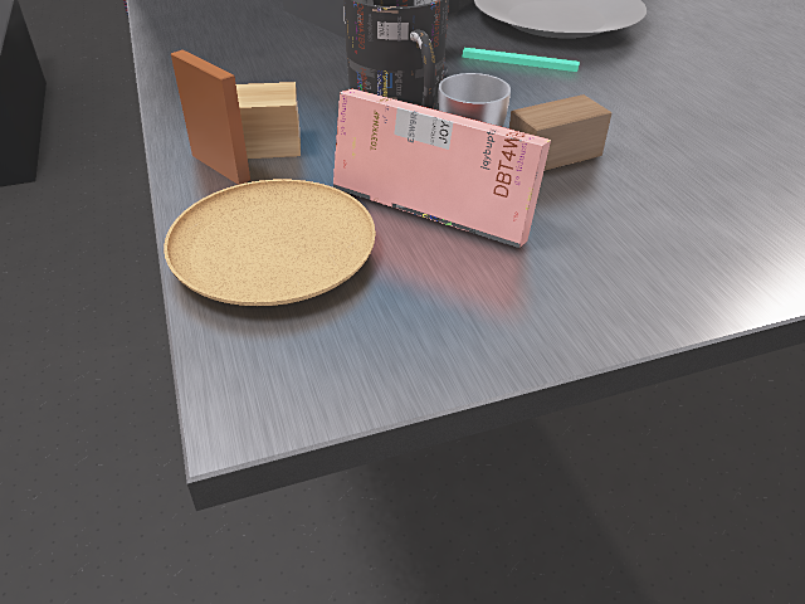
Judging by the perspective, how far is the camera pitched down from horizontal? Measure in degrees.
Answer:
41
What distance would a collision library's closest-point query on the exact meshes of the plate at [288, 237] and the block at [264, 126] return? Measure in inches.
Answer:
2.5
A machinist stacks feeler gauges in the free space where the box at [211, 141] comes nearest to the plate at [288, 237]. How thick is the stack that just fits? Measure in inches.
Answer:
0.9
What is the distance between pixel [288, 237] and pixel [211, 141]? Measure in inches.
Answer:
4.9
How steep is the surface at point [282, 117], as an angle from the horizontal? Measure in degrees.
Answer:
90
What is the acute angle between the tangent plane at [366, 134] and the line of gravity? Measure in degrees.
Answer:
13
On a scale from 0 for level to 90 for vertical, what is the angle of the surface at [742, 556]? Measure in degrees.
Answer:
0
